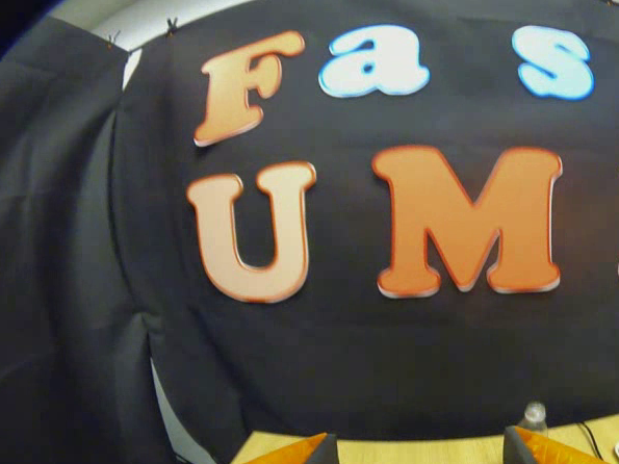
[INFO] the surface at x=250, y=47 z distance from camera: 64 cm
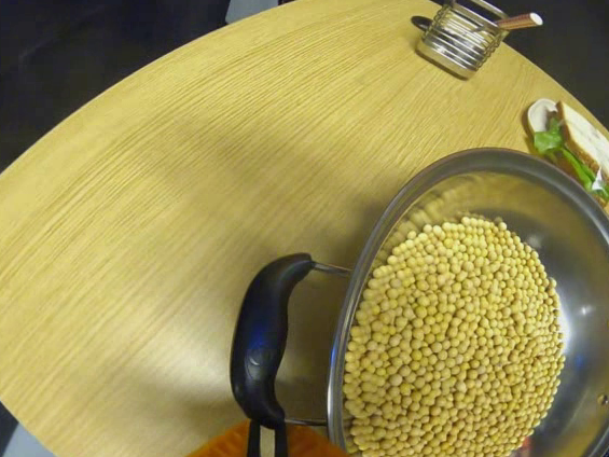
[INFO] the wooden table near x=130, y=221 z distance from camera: 19 cm
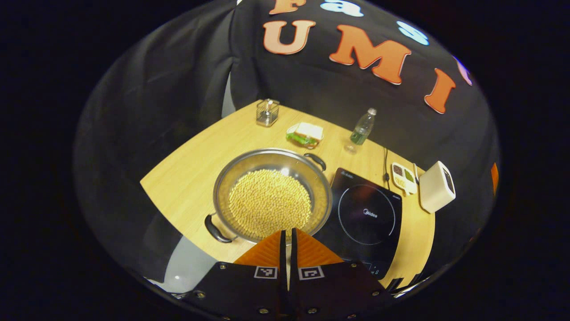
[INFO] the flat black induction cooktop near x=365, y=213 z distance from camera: 29 cm
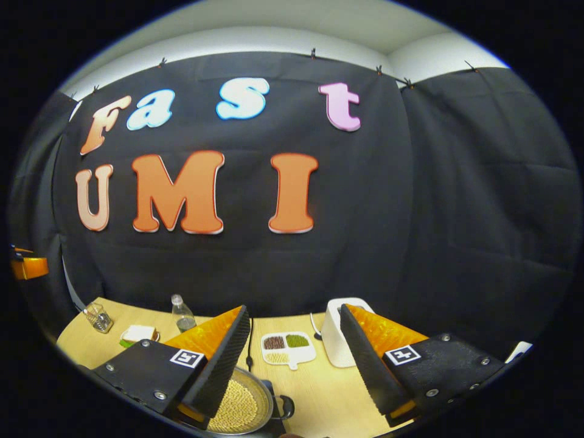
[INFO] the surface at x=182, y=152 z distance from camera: 54 cm
